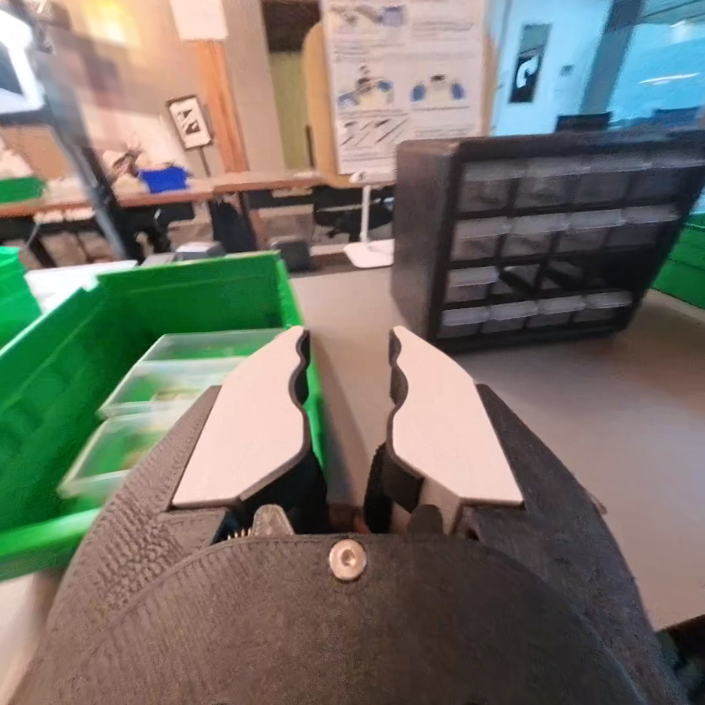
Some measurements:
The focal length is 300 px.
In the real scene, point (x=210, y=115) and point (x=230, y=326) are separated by 105.5 in, point to point.
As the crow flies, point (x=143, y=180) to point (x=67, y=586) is 87.8 in.
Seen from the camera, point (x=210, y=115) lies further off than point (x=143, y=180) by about 21.9 in.
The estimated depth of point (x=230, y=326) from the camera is 16.3 in.
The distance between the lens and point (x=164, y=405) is 10.0 in.
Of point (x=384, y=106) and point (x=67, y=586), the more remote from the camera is point (x=384, y=106).
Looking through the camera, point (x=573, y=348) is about 14.5 in away.
